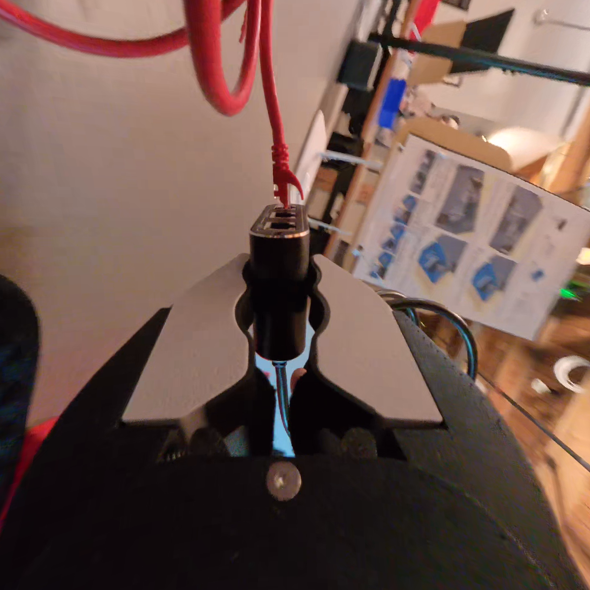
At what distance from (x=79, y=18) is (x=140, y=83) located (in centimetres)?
4.1

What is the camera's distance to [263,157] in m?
0.36

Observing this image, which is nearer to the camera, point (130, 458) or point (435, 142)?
point (130, 458)

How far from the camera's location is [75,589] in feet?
0.13

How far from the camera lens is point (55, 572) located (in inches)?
1.63

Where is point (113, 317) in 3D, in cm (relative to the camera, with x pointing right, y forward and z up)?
(-13.6, 21.7, -1.6)

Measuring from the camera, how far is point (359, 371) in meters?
0.08

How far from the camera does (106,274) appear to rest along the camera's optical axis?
192 mm

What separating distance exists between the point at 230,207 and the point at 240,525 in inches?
12.72

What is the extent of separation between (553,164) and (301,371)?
559.4 cm

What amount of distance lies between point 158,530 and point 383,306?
79 millimetres

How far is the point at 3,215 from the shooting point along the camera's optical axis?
121 millimetres

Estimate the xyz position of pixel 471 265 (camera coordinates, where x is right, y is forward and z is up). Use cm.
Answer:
(34.6, 59.4, 6.2)

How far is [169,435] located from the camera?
0.06 metres

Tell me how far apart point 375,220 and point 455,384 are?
1.719ft

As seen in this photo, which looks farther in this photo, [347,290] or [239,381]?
[347,290]

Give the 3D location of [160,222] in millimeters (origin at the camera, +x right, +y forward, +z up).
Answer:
(-105, 223, 57)

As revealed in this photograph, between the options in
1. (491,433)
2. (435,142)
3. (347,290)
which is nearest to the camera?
(491,433)

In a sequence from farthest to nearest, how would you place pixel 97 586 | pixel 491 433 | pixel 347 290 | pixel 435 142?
pixel 435 142 > pixel 347 290 > pixel 491 433 > pixel 97 586

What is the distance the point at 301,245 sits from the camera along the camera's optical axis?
0.356ft

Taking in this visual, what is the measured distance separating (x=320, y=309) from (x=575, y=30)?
6266 mm

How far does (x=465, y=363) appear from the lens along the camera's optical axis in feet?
14.05
